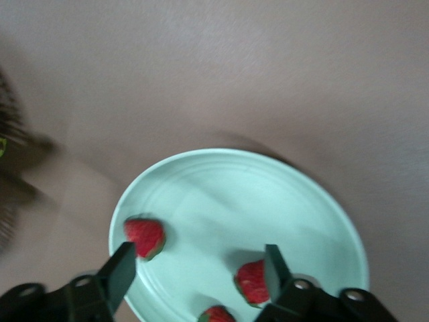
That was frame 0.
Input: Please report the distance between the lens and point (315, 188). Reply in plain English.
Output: Roughly 17.0 centimeters from the viewpoint.
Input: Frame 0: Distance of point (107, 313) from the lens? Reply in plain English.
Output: About 8.4 centimeters from the camera.
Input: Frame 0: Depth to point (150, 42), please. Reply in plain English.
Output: 19.4 centimeters.
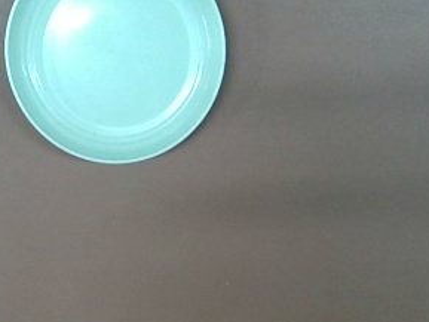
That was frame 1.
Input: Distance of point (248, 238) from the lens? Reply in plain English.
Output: I'd say 60.3 centimeters.
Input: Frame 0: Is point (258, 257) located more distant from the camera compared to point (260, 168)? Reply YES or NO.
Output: YES.
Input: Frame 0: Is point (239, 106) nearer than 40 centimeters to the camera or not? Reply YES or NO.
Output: YES.
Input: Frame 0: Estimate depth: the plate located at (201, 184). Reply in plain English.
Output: About 20.7 centimeters.
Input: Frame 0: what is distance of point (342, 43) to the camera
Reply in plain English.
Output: Estimated at 16.6 centimeters.
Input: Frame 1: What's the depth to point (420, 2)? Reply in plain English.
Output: That's 57.4 centimeters.
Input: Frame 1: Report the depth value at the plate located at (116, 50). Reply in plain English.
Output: It's 54.1 centimeters away.
